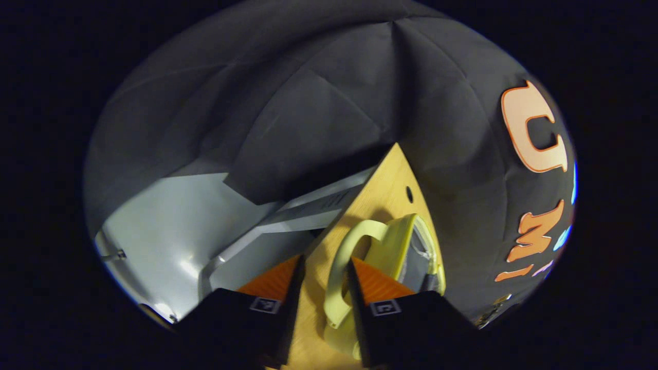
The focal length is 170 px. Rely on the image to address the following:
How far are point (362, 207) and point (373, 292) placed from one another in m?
0.164

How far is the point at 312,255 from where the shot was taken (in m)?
0.152

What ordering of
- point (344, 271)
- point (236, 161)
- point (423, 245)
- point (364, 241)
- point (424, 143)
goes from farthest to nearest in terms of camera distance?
point (236, 161) → point (424, 143) → point (423, 245) → point (364, 241) → point (344, 271)

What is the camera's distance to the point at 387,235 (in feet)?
0.627

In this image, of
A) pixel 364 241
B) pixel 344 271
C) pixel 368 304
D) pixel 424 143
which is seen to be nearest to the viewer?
pixel 368 304

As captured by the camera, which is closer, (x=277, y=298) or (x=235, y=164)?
(x=277, y=298)

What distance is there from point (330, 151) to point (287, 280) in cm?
56.1

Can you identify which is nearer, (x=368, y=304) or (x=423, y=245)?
(x=368, y=304)

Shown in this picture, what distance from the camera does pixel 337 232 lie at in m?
0.187

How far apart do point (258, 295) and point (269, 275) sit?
0.095 feet

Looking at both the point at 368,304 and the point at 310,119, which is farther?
the point at 310,119

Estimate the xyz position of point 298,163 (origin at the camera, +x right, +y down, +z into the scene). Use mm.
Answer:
(-120, -116, 661)

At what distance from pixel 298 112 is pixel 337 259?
1.740 feet

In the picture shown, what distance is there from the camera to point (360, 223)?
162mm

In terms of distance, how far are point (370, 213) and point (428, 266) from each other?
22.6cm

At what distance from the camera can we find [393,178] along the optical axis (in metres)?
0.373

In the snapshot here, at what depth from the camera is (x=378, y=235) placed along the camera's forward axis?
18.3cm

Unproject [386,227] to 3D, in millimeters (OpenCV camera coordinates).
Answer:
(75, 58, 198)

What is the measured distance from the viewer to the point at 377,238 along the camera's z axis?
18.3 centimetres

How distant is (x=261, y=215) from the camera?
2.957 feet

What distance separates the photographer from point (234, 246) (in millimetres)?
623

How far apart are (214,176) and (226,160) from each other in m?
0.240

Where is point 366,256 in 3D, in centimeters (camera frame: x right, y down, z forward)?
(5.0, 10.1, 19.5)
